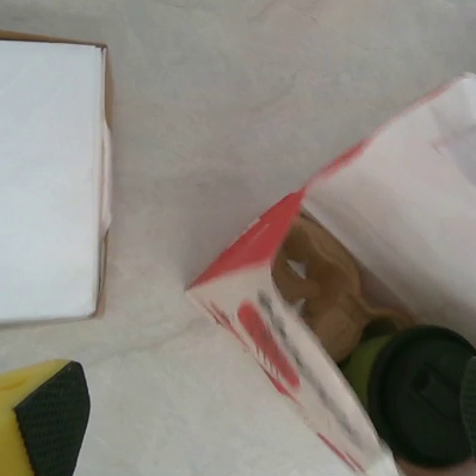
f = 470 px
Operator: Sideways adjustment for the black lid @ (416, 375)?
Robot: right: 9.2 cm
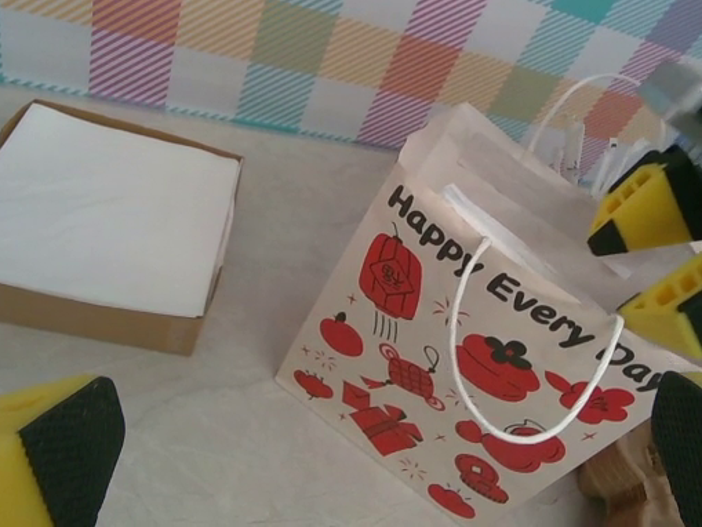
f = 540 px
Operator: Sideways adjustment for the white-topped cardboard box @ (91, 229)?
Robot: left: 23.9 cm
